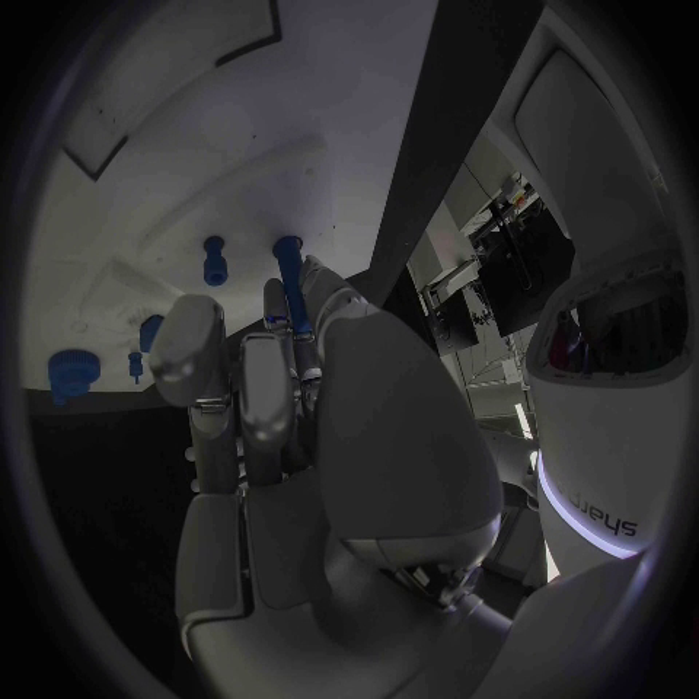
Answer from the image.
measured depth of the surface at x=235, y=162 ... 0.063m.
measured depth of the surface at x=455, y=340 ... 1.415m.
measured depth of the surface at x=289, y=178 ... 0.083m.
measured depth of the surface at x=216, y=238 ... 0.089m.
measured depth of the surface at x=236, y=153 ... 0.060m.
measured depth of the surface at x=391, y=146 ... 0.093m.
